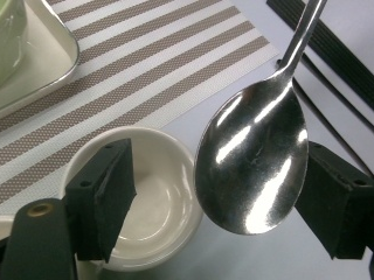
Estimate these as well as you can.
the steel spoon at (x=254, y=169) camera range: 73 mm
the spot at (x=117, y=42) → the steel spoon at (x=254, y=169) length: 193 mm
measured depth of the spot at (x=206, y=67): 229 mm
the spot at (x=322, y=80) depth estimate: 249 mm
